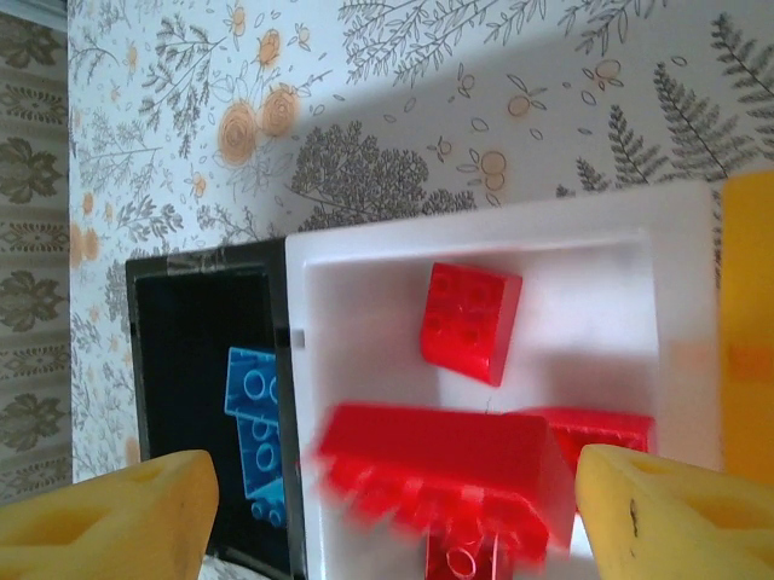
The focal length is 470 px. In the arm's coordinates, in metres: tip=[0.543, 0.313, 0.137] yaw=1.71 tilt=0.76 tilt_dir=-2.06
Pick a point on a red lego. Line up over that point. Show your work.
Red lego: at (435, 477)
Where the gripper would land: (453, 439)
Offset right in the image ≈ -0.001 m
Offset up in the image ≈ -0.008 m
Image right, in the arm's axes = (cos(yaw), sin(yaw)) = (cos(1.71), sin(1.71)) = (-0.139, 0.990)
Image up, in the arm's axes = (-sin(yaw), cos(yaw)) = (-0.990, -0.139)
Move = offset right · image right + offset up · image up = -0.001 · (-0.139, 0.990) + (-0.008) · (-0.990, -0.139) = (0.008, 0.000) m
Target = tip + move = (0.543, 0.313) + (0.008, 0.000) = (0.551, 0.313) m
Length of the move = √(0.008² + 0.000²) = 0.008 m
Lined up to begin with (within 0.02 m)? 0.008 < 0.02, so yes
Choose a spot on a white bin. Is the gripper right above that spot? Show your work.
White bin: at (484, 224)
Where the gripper would land: (453, 439)
Offset right in the image ≈ 0.003 m
Offset up in the image ≈ 0.051 m
Image right, in the arm's axes = (cos(yaw), sin(yaw)) = (cos(1.71), sin(1.71)) = (-0.139, 0.990)
Image up, in the arm's axes = (-sin(yaw), cos(yaw)) = (-0.990, -0.139)
Move = offset right · image right + offset up · image up = 0.003 · (-0.139, 0.990) + 0.051 · (-0.990, -0.139) = (-0.051, -0.004) m
Target = tip + move = (0.543, 0.313) + (-0.051, -0.004) = (0.492, 0.309) m
Length of the move = √((-0.051)² + (-0.004)²) = 0.051 m
Lined up (within 0.02 m)? 0.051 ≥ 0.02, so no
